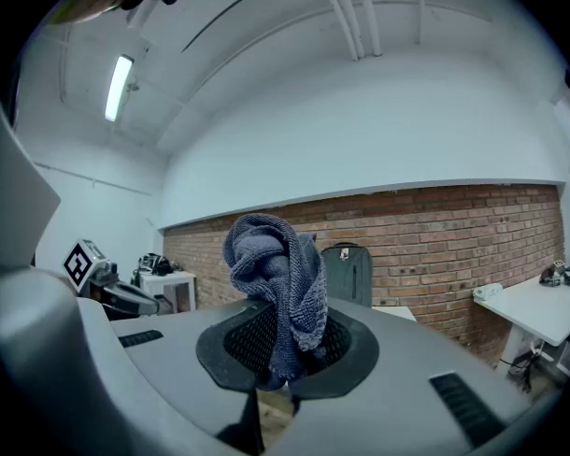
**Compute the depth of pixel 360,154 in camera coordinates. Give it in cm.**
68.8 cm

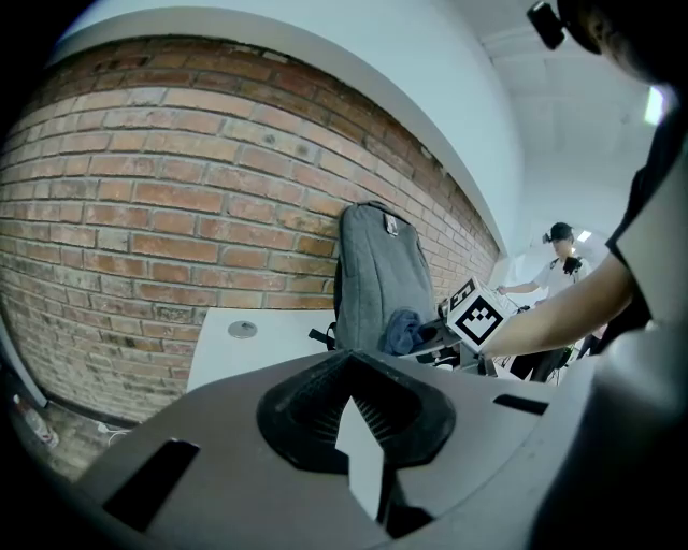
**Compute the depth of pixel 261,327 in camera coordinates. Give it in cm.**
35.3 cm

